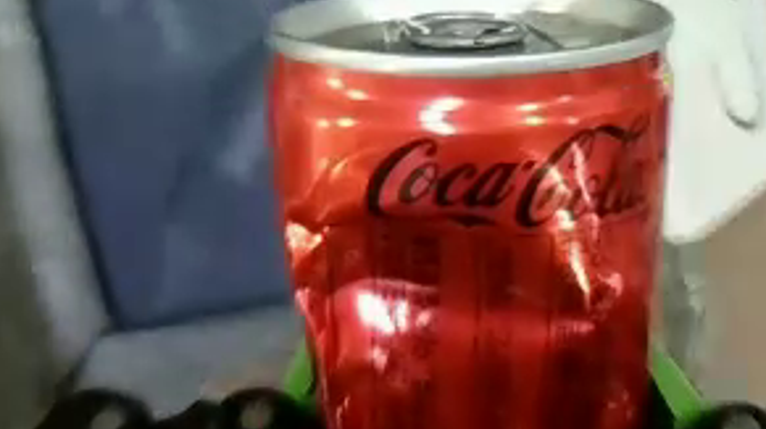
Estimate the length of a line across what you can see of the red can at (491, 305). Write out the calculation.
Physical span: about 4.1 cm
Endpoints: (301, 305), (648, 305)
Span in the image = 648 - 301 = 347 px
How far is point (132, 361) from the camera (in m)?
0.314
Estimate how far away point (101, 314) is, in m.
0.328
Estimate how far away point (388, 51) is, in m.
0.103
